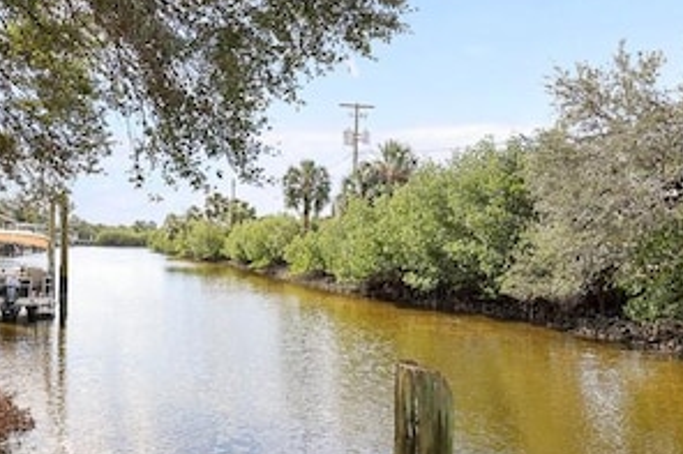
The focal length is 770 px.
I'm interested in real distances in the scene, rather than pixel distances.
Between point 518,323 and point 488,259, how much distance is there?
2193 mm

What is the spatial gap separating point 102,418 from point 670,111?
13470 millimetres

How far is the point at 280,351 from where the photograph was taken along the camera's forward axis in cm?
1730

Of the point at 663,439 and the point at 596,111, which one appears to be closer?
the point at 663,439

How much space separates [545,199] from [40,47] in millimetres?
15942

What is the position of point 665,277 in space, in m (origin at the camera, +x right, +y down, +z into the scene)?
(7.10, 1.13, 17.37)

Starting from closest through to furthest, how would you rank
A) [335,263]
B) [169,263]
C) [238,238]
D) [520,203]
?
[520,203] < [335,263] < [238,238] < [169,263]

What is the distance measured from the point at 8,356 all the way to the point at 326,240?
24206 millimetres

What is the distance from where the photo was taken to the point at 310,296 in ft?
111

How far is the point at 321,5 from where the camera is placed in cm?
517

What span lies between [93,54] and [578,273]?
15005 millimetres

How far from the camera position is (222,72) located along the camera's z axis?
5.11 metres

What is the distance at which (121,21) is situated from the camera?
496cm

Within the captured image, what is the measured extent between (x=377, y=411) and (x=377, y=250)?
19721 millimetres

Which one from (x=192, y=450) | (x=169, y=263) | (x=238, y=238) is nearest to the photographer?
(x=192, y=450)

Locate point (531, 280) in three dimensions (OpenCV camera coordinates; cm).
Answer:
(517, 146, 2142)

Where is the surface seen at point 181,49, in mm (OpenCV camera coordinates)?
(-1039, -1142, 4945)

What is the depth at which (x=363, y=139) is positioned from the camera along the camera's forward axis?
165ft

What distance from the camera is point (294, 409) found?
11532 millimetres

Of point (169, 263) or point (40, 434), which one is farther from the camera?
point (169, 263)

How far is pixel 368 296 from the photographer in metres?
33.8

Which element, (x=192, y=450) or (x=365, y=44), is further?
(x=192, y=450)

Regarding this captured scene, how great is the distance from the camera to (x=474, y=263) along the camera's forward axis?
2603 cm
